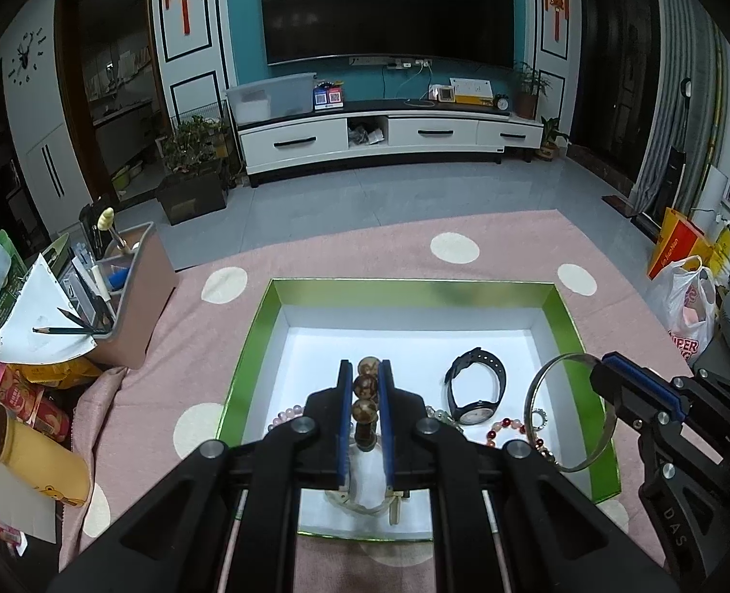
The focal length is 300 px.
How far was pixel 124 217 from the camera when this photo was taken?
1.58 metres

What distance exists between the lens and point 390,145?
157.2 centimetres

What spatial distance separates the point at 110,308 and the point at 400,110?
5.446ft

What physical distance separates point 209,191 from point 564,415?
65.63 inches

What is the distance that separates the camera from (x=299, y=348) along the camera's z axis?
29.4cm

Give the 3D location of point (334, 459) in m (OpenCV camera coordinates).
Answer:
(-0.008, 0.043, 0.069)

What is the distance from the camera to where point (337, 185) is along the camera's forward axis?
5.072 feet

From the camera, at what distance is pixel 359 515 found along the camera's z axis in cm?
18.0

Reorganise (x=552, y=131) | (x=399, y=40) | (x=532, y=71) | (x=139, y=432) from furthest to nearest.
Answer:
(x=552, y=131), (x=532, y=71), (x=399, y=40), (x=139, y=432)

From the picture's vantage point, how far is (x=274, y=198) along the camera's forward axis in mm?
1487

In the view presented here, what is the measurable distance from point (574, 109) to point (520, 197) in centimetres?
150.2

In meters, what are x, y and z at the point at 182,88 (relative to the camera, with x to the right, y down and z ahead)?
(-1.127, -1.278, 1.222)

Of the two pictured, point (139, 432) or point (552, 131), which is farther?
point (552, 131)

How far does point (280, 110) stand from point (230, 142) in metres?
0.39

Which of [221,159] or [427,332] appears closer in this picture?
[427,332]

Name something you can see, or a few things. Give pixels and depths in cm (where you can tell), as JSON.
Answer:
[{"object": "dark brown wooden bead bracelet", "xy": [366, 402]}, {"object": "white floor", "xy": [532, 357], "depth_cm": 27.1}]

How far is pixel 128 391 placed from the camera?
0.25m

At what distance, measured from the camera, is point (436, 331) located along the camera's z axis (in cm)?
30.0
